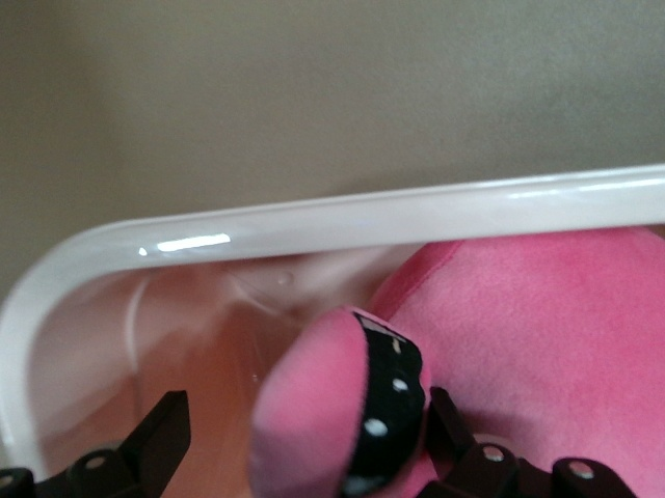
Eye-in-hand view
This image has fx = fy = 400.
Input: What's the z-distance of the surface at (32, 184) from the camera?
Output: 25.6 cm
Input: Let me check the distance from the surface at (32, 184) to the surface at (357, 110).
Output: 21.2 cm
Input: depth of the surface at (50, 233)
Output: 26.3 cm
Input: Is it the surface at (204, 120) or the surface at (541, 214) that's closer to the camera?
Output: the surface at (541, 214)
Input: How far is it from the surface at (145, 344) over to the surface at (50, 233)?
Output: 13.3 cm
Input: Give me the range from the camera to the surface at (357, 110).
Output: 22.7 cm
